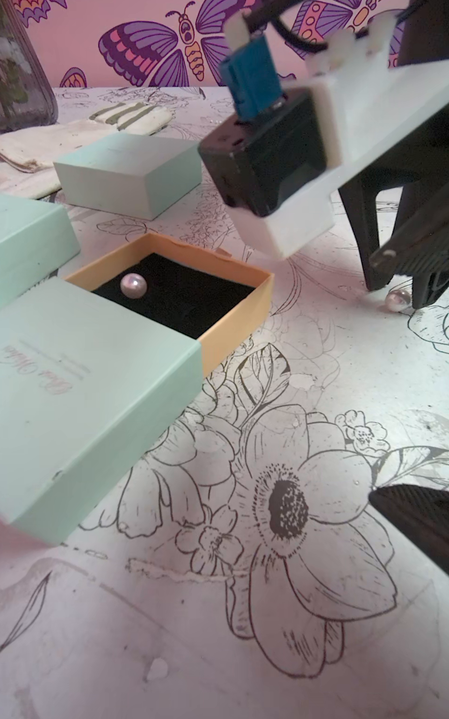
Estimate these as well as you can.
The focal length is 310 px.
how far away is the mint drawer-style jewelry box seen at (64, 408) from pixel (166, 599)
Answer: 0.077 m
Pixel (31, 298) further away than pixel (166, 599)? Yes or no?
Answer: yes
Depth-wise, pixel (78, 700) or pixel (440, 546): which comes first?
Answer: pixel (440, 546)
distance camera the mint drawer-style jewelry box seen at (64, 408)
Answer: 0.116 m
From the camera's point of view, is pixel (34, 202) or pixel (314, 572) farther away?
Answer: pixel (34, 202)
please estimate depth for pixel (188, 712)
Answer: 0.088 m
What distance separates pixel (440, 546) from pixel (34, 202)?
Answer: 0.282 m
